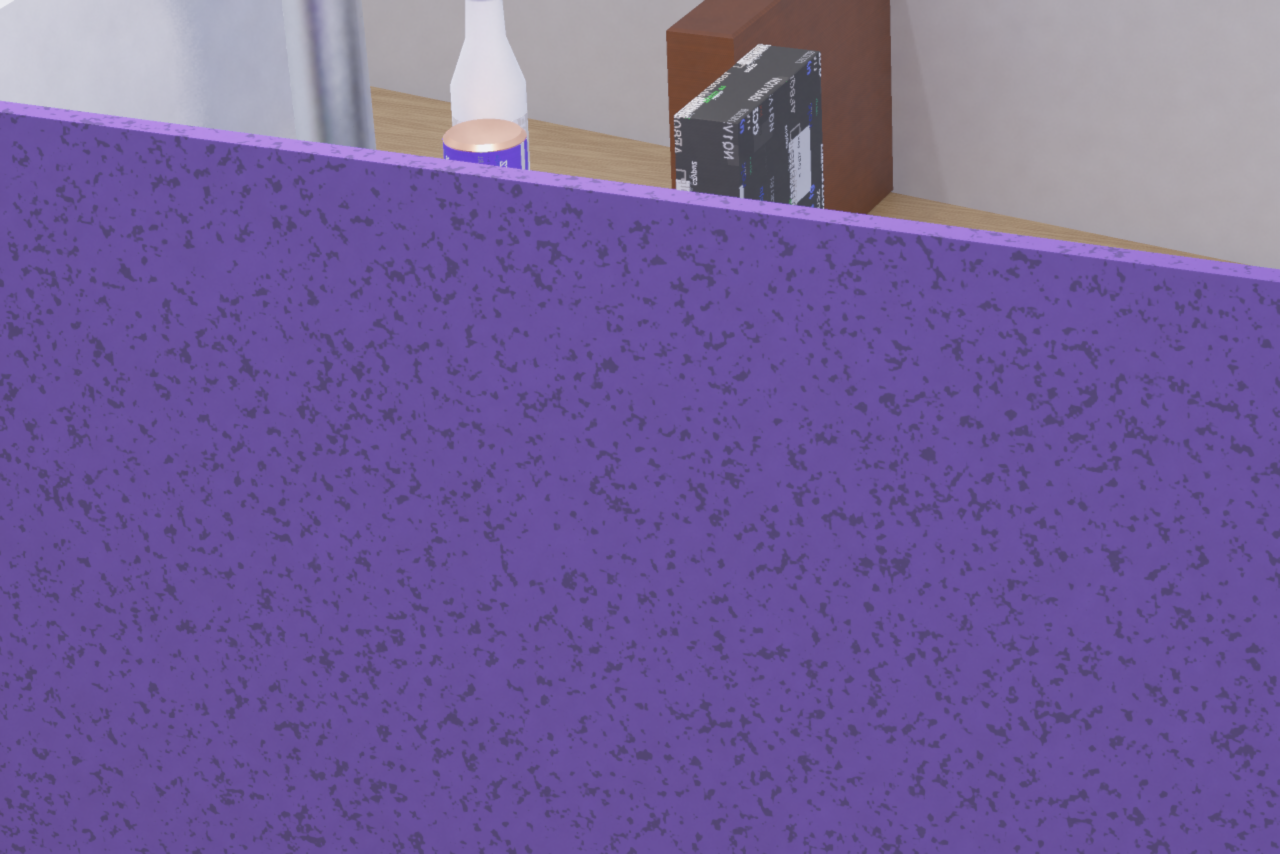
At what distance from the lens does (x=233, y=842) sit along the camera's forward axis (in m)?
3.582

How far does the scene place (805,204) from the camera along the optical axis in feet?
13.953

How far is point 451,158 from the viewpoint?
151.53 inches

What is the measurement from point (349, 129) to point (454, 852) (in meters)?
0.906

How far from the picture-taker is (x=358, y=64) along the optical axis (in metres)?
4.190

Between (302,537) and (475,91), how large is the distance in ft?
1.860

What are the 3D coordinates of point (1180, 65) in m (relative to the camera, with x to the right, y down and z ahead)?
(0.698, -0.467, 6.364)

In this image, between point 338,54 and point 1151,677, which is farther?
point 338,54

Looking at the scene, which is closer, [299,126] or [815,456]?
[815,456]

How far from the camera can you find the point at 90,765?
11.847 ft

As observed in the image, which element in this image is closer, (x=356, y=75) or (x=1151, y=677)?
(x=1151, y=677)

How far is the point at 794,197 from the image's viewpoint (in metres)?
4.226

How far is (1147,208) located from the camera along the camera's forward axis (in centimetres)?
647.4

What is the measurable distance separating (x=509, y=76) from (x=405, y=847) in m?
0.690

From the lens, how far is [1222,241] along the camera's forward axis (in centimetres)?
642.7

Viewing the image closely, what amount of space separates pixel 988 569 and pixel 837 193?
330.8 cm

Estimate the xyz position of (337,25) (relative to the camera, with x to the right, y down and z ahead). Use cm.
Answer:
(-25.5, -33.9, 416.1)

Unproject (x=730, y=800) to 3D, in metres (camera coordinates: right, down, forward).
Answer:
(0.062, 0.256, 3.382)

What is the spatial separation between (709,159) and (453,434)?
2.641 ft

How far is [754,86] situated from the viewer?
4162mm

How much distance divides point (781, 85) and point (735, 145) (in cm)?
9.8
